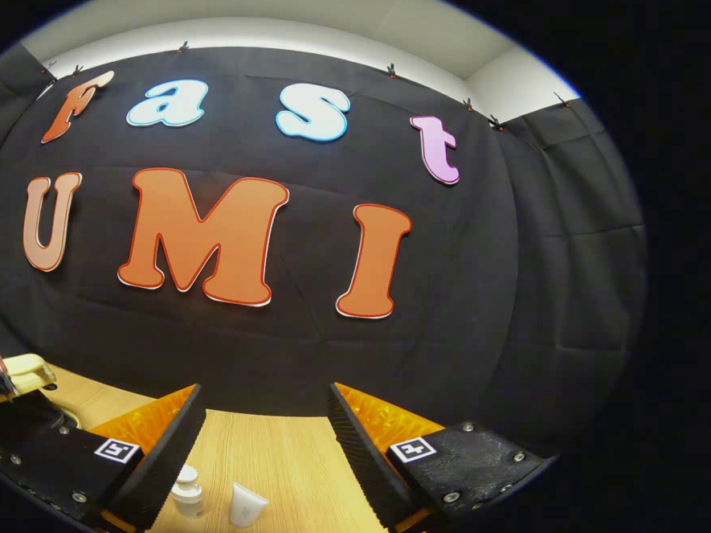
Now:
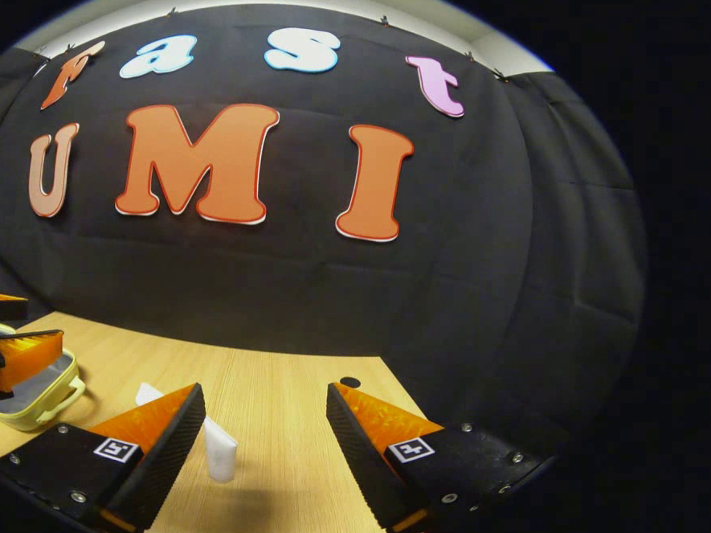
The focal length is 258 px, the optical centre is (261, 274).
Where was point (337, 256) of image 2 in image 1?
[336, 334]
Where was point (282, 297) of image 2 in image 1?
[282, 371]
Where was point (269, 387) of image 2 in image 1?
[271, 452]
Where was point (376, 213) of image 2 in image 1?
[373, 293]
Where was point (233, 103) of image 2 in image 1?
[243, 175]
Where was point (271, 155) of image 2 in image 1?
[278, 236]
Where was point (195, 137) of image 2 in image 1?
[204, 211]
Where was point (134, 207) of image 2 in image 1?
[138, 279]
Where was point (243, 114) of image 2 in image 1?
[253, 190]
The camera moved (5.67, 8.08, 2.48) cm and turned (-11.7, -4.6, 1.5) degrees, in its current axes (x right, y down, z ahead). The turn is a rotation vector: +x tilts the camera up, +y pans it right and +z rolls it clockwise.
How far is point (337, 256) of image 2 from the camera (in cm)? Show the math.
Match in image 1: (336, 334)
Lens distortion: too large to triangulate
Estimated depth ~ 56.2 cm
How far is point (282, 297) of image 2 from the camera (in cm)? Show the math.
Match in image 1: (282, 371)
Lens distortion: too large to triangulate
Estimated depth ~ 60.0 cm
